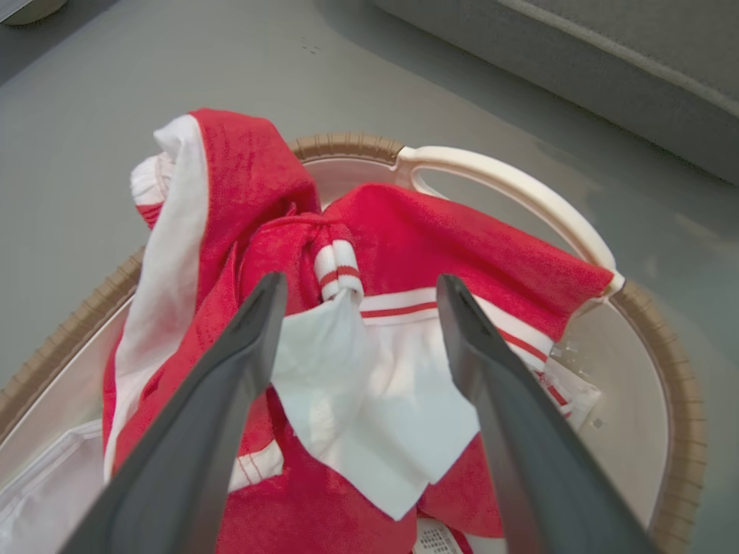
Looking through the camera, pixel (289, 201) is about 7in away.
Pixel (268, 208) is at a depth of 7in.
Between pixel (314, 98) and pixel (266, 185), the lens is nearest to pixel (266, 185).
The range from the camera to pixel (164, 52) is 18in.
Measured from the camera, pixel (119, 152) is 15in away.
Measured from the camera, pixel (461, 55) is 18in away.
